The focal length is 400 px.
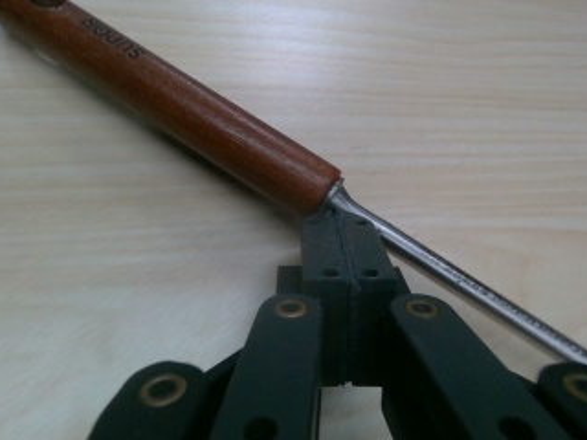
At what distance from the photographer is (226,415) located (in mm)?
50

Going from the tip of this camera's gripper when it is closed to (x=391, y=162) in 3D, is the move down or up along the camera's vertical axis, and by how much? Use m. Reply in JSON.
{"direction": "up", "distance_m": 0.028}

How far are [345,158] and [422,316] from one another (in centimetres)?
7.8

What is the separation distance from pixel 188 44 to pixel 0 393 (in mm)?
125

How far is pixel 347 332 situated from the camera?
3.06 inches

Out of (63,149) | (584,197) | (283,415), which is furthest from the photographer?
(584,197)

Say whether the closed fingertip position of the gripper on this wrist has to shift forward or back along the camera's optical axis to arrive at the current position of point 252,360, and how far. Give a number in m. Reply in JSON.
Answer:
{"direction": "back", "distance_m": 0.054}

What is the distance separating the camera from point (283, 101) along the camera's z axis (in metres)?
0.145

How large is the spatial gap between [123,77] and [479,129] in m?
0.130

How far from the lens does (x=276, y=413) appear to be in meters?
0.050

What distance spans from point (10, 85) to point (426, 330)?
14.3 centimetres

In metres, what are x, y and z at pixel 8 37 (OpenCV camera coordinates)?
(-0.099, -0.063, 0.137)

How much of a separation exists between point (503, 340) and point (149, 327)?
0.305ft

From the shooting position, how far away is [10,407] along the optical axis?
0.286 feet

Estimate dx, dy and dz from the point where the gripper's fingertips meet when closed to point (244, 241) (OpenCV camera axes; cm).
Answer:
(-2.4, -0.2, 0.0)

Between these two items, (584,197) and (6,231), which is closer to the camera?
(6,231)

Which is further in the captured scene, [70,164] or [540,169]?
[540,169]

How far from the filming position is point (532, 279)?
0.127 meters

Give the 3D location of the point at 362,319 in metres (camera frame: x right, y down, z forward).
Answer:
(0.013, 0.019, 0.077)

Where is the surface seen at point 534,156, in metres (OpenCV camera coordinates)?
(0.095, -0.025, 0.155)

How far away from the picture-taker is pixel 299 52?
0.523 ft

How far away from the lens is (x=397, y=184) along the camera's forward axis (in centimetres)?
13.6

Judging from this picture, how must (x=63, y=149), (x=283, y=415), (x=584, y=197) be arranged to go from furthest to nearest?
1. (x=584, y=197)
2. (x=63, y=149)
3. (x=283, y=415)

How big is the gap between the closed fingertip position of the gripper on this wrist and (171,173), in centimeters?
5.5

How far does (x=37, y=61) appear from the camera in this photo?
13.5 cm

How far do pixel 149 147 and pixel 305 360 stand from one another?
0.313 ft

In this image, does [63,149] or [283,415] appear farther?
[63,149]
